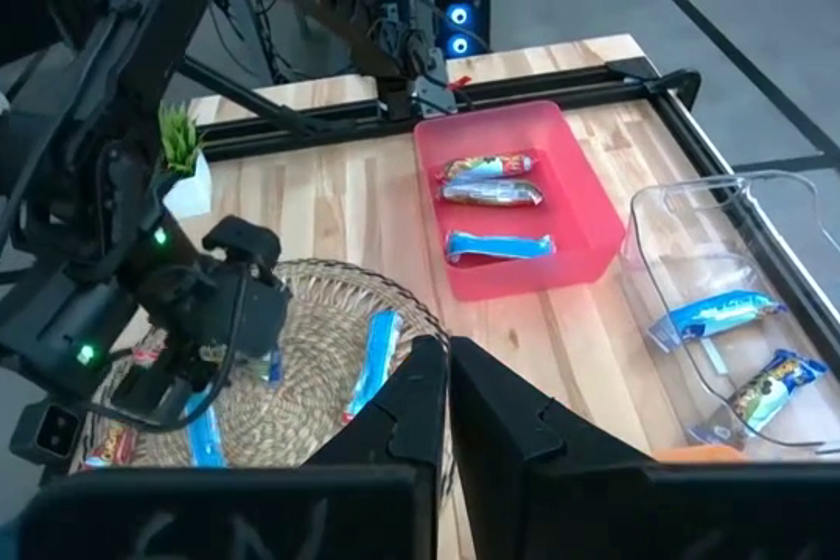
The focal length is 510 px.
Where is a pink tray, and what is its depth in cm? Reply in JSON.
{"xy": [525, 126], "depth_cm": 67.5}
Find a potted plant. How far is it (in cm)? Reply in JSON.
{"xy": [189, 196], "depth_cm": 65.3}
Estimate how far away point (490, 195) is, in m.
0.617
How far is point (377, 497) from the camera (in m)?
0.034
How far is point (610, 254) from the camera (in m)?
0.509
